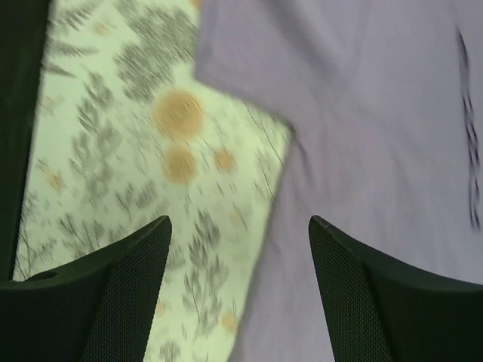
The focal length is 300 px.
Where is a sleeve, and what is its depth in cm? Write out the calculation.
Pixel: (279, 54)
Opposite edges: (196, 65), (349, 65)
Size in pixels = 349 − 196 = 153 px
Physical size ≈ 13.4 cm
Depth = focal length × physical size ÷ size in pixels = 300 × 13.4 ÷ 153 = 26.3 cm
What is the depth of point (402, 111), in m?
0.27
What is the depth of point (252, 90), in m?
0.25
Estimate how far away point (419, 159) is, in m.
0.27
